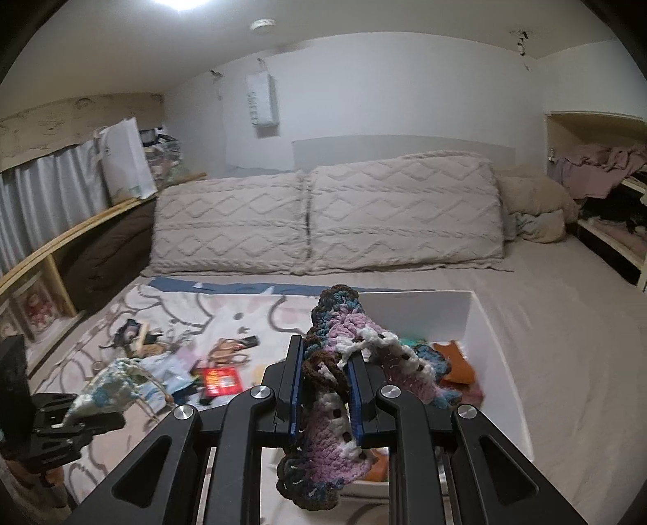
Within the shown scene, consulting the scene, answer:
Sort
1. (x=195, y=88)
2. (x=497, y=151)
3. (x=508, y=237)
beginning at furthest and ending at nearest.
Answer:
(x=195, y=88), (x=497, y=151), (x=508, y=237)

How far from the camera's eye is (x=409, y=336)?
436mm

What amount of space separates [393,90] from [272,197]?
0.800 meters

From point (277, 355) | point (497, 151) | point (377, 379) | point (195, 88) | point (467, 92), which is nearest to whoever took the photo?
point (377, 379)

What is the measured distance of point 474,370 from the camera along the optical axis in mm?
330

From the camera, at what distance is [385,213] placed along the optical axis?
778mm

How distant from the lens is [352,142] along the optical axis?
114.2 centimetres

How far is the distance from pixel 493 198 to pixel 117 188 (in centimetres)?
152.9

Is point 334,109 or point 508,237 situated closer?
point 508,237

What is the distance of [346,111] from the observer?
107.5 cm

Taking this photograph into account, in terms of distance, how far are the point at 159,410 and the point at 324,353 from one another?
0.442 meters

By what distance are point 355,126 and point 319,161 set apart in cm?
25.3

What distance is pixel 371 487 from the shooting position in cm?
15.7

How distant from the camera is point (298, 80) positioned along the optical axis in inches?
40.63

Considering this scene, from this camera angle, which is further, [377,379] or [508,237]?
[508,237]

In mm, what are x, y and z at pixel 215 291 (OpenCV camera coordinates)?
(-324, 84, 707)

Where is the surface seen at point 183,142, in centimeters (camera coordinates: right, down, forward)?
(-87.0, -77.1, 128.5)

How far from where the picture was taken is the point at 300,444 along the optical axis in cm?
7.9

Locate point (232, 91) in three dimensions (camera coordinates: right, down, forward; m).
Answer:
(-0.494, -0.953, 1.098)

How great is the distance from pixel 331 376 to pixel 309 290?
1.811 ft

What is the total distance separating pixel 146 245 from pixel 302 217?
26.09 inches

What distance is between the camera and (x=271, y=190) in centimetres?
87.2

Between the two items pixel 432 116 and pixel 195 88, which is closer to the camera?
pixel 432 116
